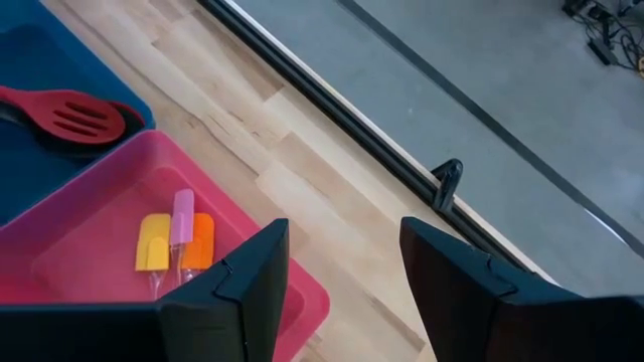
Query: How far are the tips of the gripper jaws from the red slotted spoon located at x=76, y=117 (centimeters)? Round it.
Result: 37
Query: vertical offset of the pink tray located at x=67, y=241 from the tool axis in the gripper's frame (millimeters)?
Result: down 123
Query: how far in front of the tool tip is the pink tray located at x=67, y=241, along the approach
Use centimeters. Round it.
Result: 19
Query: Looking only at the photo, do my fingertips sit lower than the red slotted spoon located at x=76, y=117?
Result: yes
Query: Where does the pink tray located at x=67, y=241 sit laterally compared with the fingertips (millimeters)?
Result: left 270
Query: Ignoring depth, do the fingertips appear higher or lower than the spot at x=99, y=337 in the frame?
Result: higher
